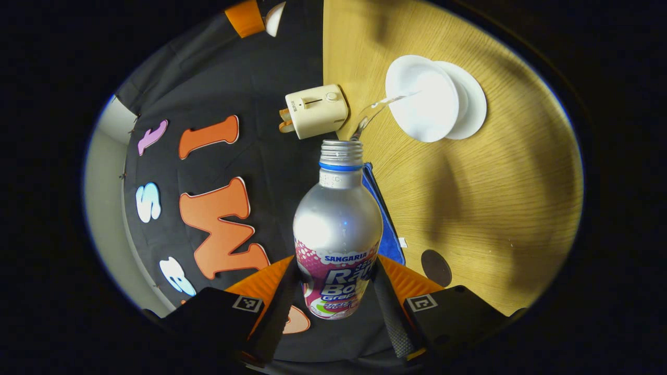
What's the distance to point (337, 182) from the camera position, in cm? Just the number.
9

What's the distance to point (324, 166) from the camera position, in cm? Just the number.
9

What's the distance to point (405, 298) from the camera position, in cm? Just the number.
7

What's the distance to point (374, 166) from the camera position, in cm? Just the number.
36

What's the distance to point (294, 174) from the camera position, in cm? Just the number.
53

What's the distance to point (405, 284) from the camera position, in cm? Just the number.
9

